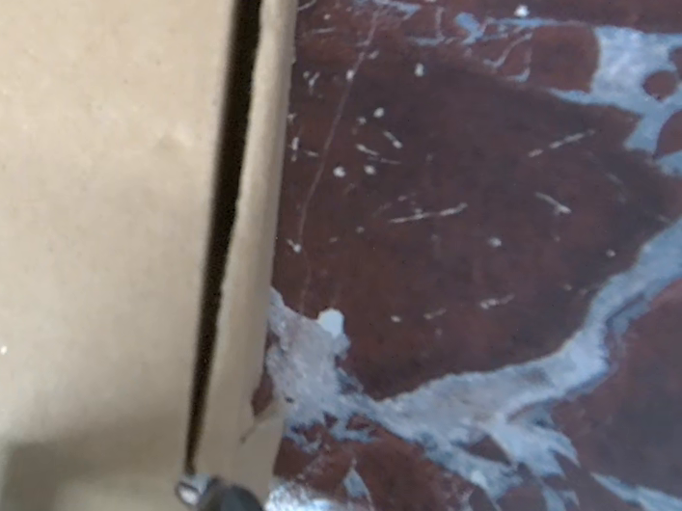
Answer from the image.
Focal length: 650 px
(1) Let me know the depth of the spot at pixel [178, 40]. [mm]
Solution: 91
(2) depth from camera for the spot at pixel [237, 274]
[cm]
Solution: 9.8
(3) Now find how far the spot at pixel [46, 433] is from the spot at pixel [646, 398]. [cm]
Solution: 10.6
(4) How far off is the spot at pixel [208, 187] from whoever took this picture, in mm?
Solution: 92
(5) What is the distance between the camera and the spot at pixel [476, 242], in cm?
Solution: 14.4
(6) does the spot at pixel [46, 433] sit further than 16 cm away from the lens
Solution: no
